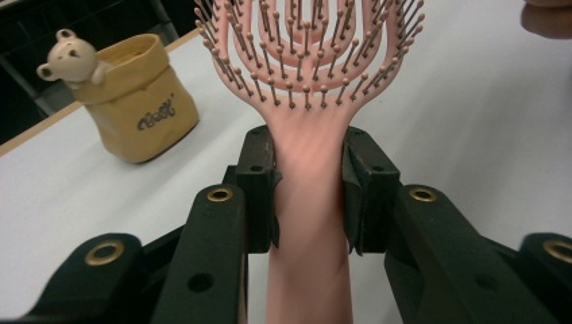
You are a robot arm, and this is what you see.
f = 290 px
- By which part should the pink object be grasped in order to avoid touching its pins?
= By its smooth handle
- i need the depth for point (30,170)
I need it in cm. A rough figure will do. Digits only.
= 29
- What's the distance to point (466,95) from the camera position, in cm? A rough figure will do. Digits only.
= 21
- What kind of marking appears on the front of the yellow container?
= Dark lettering
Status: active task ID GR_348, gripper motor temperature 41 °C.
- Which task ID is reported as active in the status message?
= The active task ID is reported as GR_348.
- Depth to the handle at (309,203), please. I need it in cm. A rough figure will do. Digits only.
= 9
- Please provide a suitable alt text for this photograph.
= A robotic gripper holds a pink hairbrush above a white table, with a yellow container decorated with a bear figure nearby.
